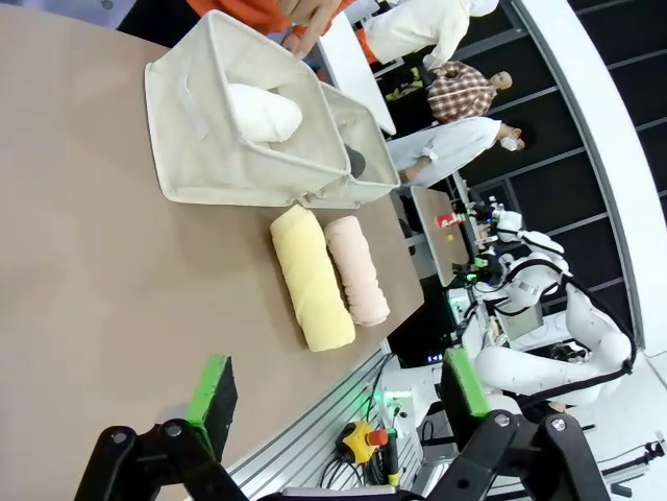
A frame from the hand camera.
1. Depth to the spot at (x=644, y=344), please. (Unit: metres) Digits only.
3.22
2. farther from camera: the spot at (x=265, y=292) than the spot at (x=355, y=382)?
No
3. Which of the spot at (x=438, y=334) and the spot at (x=96, y=135) is at the greater distance from the camera?
spot at (x=438, y=334)
